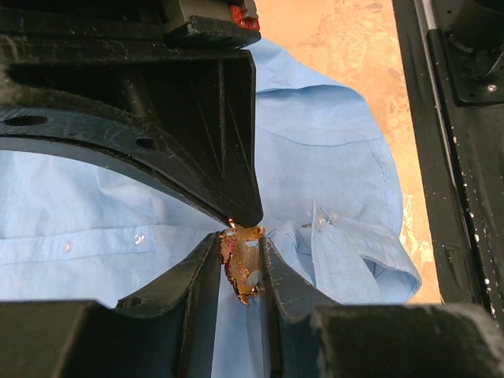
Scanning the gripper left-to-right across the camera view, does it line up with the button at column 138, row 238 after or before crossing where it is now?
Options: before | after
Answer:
before
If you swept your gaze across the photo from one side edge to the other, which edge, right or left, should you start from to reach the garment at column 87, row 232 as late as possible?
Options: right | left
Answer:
right
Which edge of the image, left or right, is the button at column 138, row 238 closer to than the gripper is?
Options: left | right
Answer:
left
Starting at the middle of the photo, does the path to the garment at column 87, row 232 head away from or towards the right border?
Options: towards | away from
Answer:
away from
